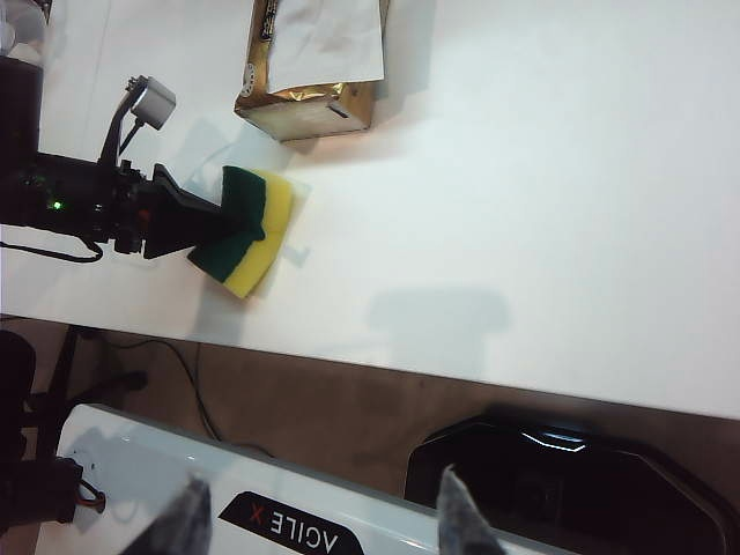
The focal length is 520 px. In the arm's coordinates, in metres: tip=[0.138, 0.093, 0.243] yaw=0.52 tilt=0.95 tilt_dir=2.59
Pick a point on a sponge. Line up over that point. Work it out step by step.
Sponge: pixel (258, 197)
Where the gripper would land: (606, 439)
Offset right in the picture ≈ -0.243 m
Offset up in the picture ≈ 0.177 m
Picture right, in the arm's axes = (cos(yaw), sin(yaw)) = (cos(0.52), sin(0.52)) = (0.868, 0.497)
Picture up, in the arm's axes = (-sin(yaw), cos(yaw)) = (-0.497, 0.868)
Move = offset right × picture right + offset up × picture up = -0.243 × (0.868, 0.497) + 0.177 × (-0.497, 0.868) = (-0.299, 0.033) m
New position = tip + move = (0.138, 0.093) + (-0.299, 0.033) = (-0.161, 0.126) m
Distance to move = √((-0.299)² + 0.033²) = 0.301 m
Lined up before the move (within 0.02 m)? 0.301 ≥ 0.02, so no
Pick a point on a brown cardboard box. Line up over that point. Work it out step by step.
Brown cardboard box: pixel (312, 110)
Where the gripper would land: (606, 439)
Offset right in the picture ≈ -0.171 m
Offset up in the picture ≈ 0.222 m
Picture right, in the arm's axes = (cos(yaw), sin(yaw)) = (cos(0.52), sin(0.52)) = (0.868, 0.497)
Picture up, in the arm's axes = (-sin(yaw), cos(yaw)) = (-0.497, 0.868)
Move = offset right × picture right + offset up × picture up = -0.171 × (0.868, 0.497) + 0.222 × (-0.497, 0.868) = (-0.259, 0.108) m
New position = tip + move = (0.138, 0.093) + (-0.259, 0.108) = (-0.121, 0.201) m
Distance to move = √((-0.259)² + 0.108²) = 0.281 m
Lined up before the move (within 0.02 m)? 0.281 ≥ 0.02, so no
